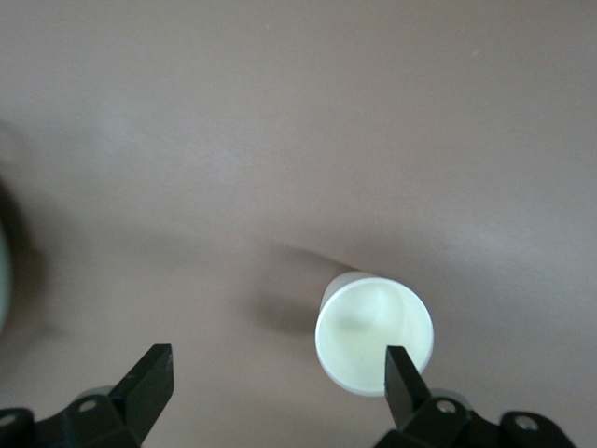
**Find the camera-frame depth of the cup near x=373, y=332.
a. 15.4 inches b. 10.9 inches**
b

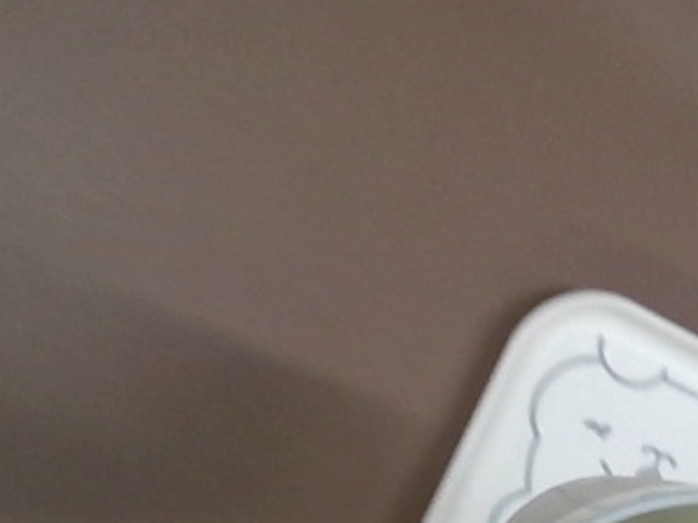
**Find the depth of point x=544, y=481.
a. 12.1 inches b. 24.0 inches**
a

